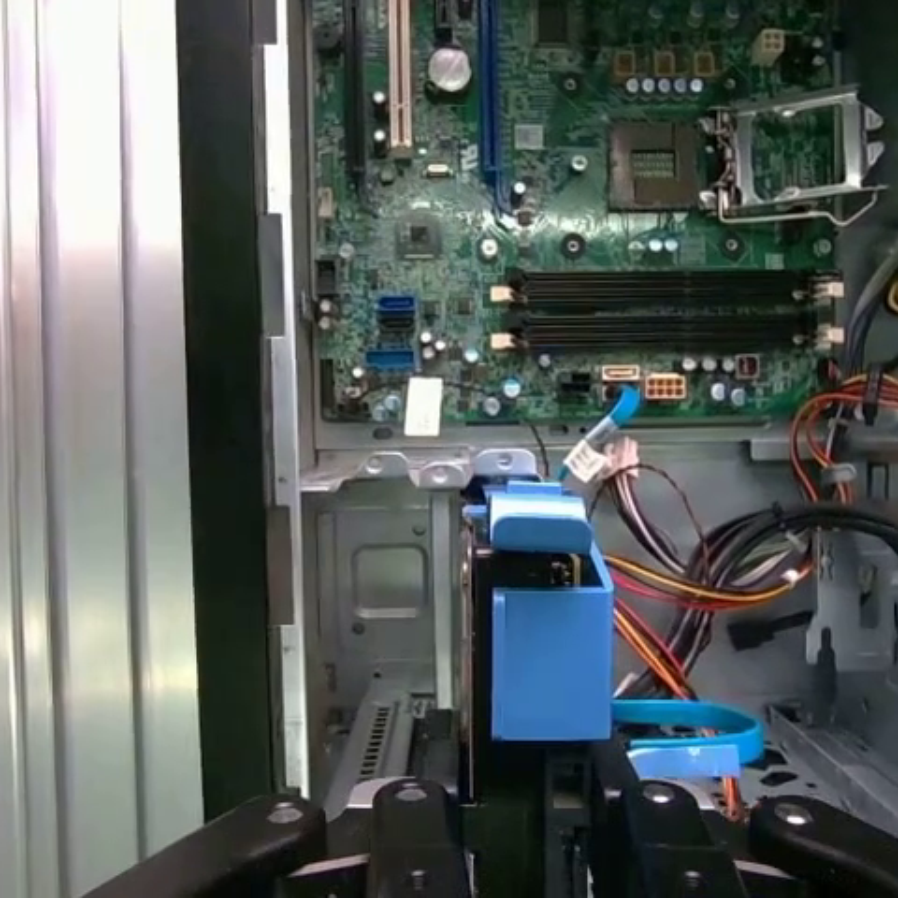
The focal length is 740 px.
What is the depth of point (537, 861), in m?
0.121
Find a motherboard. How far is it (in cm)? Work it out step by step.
Position in the image: (535, 163)
Edge pixels: (315, 212), (818, 212)
Apparent span = 818 - 315 = 503 px
Physical span ≈ 22.8 cm
Depth = focal length * physical span / apparent span = 740 * 22.8 / 503 = 33.5 cm
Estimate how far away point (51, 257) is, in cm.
35.7
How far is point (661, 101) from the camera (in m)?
0.342
